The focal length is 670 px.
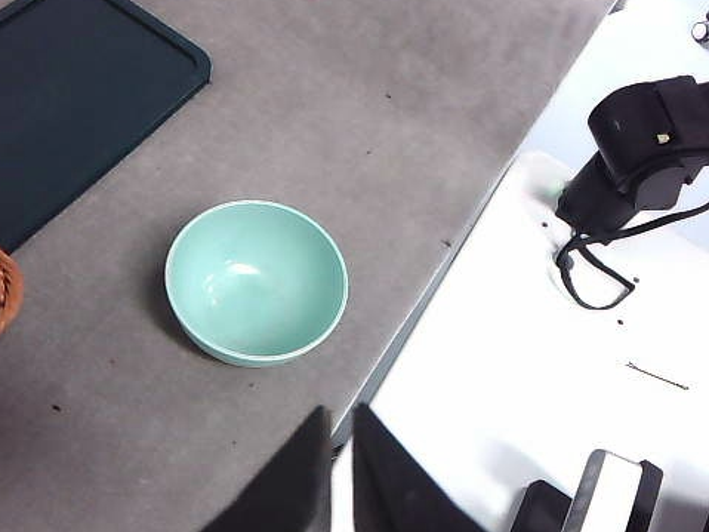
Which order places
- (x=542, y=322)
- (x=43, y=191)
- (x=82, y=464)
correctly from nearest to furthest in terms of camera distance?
(x=82, y=464)
(x=43, y=191)
(x=542, y=322)

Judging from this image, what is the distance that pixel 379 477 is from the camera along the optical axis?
0.093 m

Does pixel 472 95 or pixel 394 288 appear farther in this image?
pixel 472 95

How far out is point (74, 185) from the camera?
0.493 m

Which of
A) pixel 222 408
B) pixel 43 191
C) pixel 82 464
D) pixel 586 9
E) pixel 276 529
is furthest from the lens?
pixel 586 9

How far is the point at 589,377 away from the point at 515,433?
0.086 m

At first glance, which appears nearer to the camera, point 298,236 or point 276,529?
point 276,529

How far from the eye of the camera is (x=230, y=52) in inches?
23.80

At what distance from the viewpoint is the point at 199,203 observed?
520mm

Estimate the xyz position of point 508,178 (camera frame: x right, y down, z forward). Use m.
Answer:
(0.141, -0.080, 0.618)

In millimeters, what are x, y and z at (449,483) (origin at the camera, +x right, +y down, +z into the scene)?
(65, 149, 464)

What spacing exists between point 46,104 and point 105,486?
0.297m

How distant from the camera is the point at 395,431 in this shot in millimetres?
473

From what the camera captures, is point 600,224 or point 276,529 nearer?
point 276,529

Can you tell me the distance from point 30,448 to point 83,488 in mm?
41

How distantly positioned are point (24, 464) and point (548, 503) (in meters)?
0.334

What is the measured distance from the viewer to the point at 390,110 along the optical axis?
0.623m

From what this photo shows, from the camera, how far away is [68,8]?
574mm

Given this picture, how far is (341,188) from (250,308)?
13.9 cm

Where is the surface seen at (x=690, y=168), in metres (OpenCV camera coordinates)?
(0.245, -0.072, 0.498)

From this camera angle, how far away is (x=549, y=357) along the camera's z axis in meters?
0.535

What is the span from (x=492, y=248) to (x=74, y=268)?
330mm

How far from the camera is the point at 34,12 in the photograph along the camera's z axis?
0.561 meters
